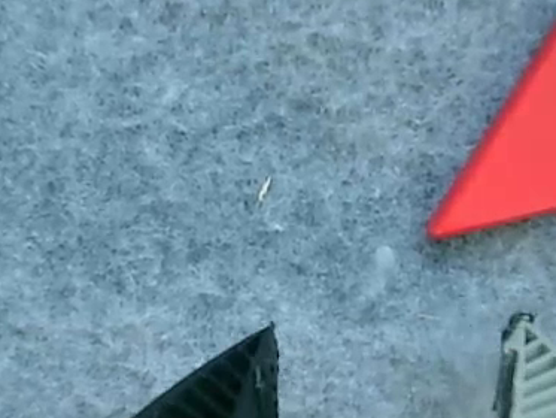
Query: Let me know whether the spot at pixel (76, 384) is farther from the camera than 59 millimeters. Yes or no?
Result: yes
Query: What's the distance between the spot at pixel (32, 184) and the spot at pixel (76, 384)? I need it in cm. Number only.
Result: 4.2
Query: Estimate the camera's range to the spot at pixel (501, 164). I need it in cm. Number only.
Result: 11.5
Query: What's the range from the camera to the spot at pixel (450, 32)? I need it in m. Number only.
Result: 0.121
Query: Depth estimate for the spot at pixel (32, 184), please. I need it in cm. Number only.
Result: 13.5
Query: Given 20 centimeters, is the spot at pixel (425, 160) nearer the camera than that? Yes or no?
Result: yes
